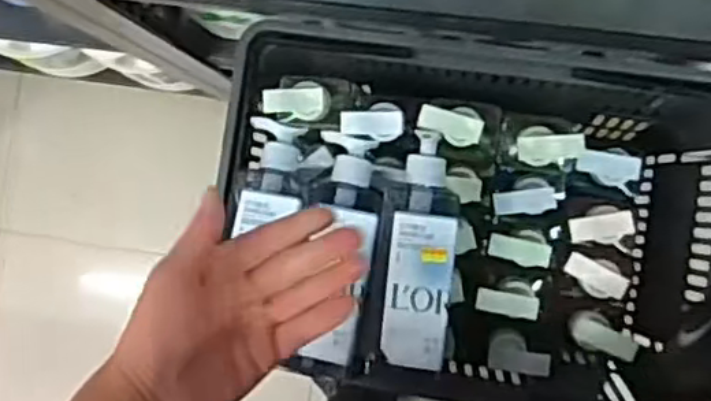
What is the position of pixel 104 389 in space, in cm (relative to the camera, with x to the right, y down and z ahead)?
(-14.2, 10.6, 47.3)

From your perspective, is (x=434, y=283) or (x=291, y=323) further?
(x=434, y=283)

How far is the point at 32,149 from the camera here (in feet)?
5.043

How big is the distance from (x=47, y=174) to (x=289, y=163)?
0.901 meters

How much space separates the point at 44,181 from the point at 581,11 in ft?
3.998

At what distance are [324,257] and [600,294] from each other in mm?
358

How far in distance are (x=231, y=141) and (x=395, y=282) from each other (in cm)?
20.8

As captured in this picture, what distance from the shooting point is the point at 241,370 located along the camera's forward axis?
0.522 m

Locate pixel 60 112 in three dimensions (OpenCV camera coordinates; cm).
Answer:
(-54.6, -16.2, 153.0)

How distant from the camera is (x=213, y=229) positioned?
1.646 ft

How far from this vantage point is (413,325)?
2.473ft

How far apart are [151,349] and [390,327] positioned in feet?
1.011

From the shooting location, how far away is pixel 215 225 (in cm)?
50.2

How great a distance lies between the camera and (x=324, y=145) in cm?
81.7

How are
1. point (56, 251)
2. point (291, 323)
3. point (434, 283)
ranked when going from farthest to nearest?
point (56, 251) → point (434, 283) → point (291, 323)

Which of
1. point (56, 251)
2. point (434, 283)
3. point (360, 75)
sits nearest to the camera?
point (434, 283)

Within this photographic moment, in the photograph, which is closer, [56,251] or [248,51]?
[248,51]

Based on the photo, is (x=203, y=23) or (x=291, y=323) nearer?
(x=291, y=323)

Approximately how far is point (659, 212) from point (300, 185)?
39.0cm

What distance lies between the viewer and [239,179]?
2.653 ft

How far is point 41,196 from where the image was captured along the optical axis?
5.105 feet

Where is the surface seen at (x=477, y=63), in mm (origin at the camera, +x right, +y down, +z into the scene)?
(114, -129, 804)

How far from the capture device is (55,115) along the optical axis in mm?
1531
